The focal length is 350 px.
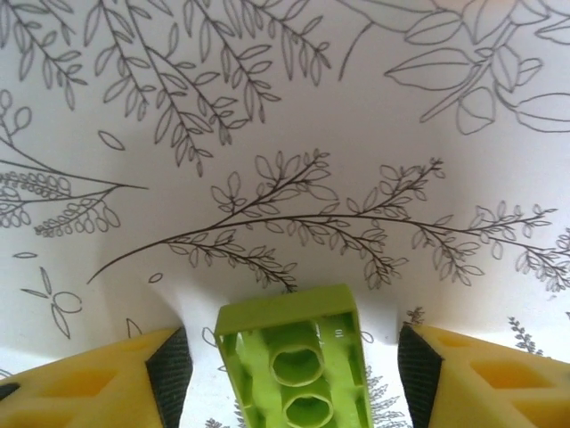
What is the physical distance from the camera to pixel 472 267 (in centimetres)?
8.9

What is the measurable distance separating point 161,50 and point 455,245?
0.261 ft

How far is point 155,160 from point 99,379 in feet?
0.155

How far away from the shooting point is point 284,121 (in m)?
0.072

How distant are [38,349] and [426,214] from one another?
106 millimetres

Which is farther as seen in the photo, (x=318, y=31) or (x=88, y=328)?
(x=88, y=328)

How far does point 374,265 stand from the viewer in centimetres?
8.7

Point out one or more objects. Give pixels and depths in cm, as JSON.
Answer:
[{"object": "flowered table", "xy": [268, 134], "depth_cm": 7.3}, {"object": "lime green brick", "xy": [289, 342], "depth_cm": 8.0}]

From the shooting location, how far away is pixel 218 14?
0.064 m

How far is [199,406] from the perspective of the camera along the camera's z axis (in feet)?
0.335

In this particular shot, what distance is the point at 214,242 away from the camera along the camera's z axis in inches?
3.23

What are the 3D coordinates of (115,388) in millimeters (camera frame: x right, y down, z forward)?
(-31, 31, 61)

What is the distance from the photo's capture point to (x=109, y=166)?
74 mm

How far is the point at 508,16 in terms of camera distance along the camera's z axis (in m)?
0.067

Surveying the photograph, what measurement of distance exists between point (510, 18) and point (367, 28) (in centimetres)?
2.8

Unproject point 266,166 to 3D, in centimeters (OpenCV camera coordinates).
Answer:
(-0.5, -1.1, 7.6)
